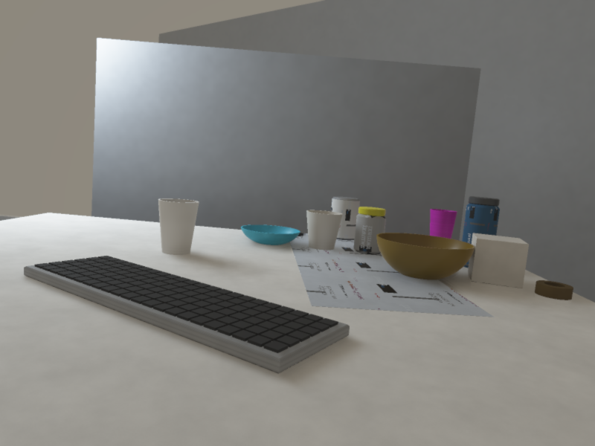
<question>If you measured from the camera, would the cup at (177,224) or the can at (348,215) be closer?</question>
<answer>cup</answer>
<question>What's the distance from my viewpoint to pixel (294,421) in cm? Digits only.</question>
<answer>32.9</answer>
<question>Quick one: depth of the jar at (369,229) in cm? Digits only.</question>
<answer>102.9</answer>
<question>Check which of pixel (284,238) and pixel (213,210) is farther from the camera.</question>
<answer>pixel (213,210)</answer>
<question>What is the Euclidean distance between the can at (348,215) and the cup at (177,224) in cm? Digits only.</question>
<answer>50.9</answer>
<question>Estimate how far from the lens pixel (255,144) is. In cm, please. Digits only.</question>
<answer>149.8</answer>
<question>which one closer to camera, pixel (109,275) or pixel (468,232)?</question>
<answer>pixel (109,275)</answer>
